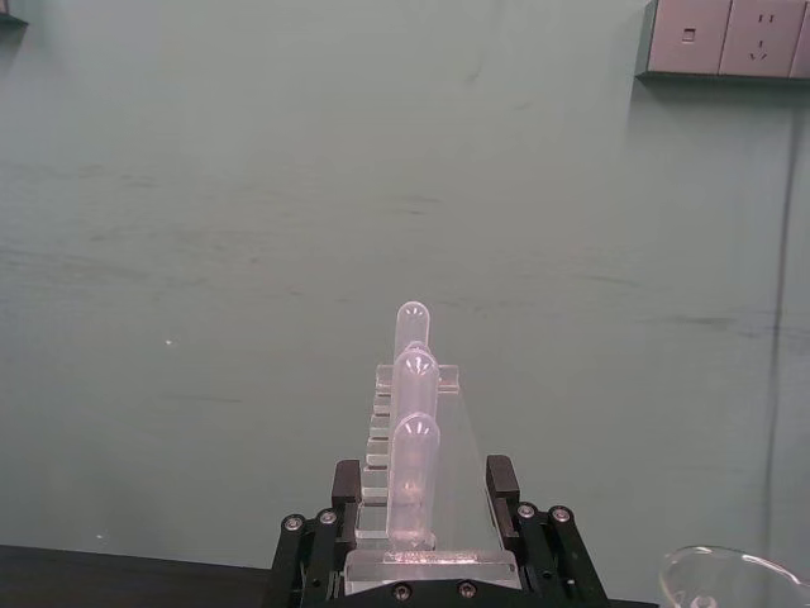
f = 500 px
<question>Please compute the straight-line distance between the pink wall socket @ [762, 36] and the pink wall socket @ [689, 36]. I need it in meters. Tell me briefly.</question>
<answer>approx 0.085 m</answer>
